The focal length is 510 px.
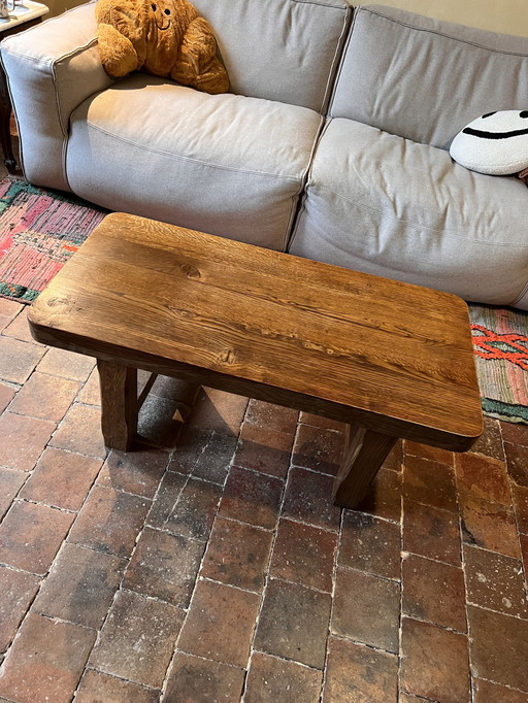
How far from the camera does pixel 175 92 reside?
7.61ft

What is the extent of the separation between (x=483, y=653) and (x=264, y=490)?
0.69m

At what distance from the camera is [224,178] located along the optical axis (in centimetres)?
207

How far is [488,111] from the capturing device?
2.42m

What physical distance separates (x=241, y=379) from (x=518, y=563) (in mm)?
1008

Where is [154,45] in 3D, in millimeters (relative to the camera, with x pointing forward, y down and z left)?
(2260, -1350, 485)

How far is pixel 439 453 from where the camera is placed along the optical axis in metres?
1.72

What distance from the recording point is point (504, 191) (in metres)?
2.15

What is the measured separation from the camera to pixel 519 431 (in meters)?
1.83

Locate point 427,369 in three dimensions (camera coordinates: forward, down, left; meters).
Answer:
(1.23, 0.04, -0.39)

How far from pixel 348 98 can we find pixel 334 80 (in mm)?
112

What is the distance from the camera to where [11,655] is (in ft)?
3.73

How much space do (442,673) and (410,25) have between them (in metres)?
2.59

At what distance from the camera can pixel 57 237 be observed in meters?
2.21

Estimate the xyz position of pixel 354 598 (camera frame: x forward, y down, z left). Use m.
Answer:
(1.34, 0.65, -0.24)

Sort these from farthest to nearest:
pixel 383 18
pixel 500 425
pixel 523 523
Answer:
pixel 383 18 > pixel 500 425 > pixel 523 523

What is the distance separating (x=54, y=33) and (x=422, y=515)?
7.40ft

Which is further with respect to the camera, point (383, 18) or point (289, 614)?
point (383, 18)

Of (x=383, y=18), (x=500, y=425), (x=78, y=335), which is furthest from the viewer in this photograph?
(x=383, y=18)

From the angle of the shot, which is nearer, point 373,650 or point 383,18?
point 373,650

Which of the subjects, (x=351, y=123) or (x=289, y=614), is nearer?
(x=289, y=614)

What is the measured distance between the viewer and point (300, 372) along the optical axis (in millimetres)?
1157

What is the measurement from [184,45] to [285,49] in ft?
1.58
